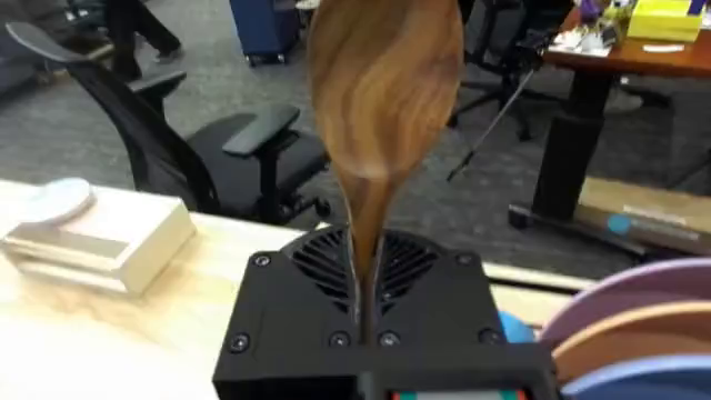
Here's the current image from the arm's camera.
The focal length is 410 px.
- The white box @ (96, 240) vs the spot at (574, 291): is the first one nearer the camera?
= no
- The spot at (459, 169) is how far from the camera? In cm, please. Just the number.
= 192.7
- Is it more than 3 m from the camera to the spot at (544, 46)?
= no
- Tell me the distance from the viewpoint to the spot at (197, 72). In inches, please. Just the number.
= 132.6
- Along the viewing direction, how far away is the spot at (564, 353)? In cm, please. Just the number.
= 21.9
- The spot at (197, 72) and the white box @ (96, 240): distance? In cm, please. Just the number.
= 327.9
